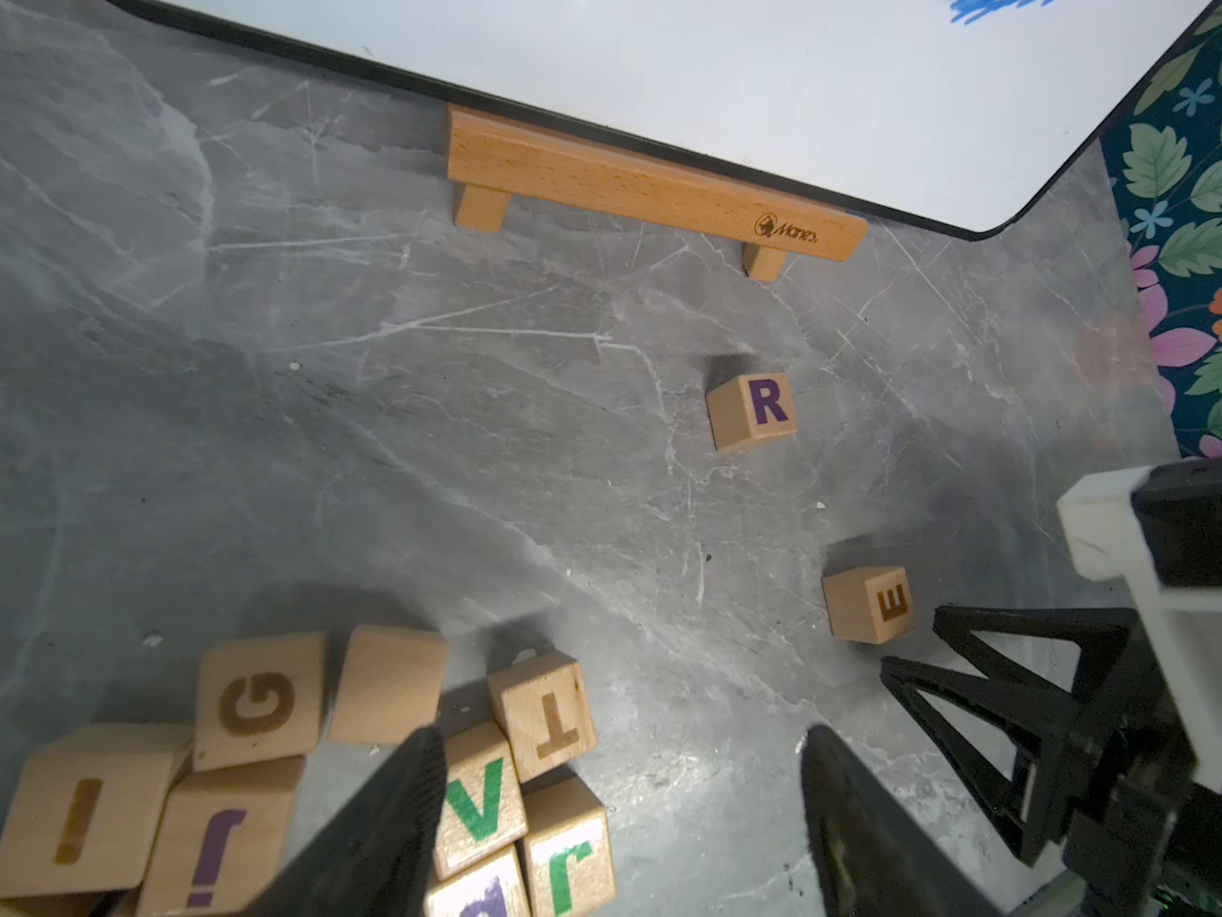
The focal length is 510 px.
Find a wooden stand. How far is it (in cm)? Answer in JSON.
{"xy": [505, 160], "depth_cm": 18.1}
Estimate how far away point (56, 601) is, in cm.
15.3
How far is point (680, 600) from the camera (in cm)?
24.0
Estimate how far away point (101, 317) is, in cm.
16.8
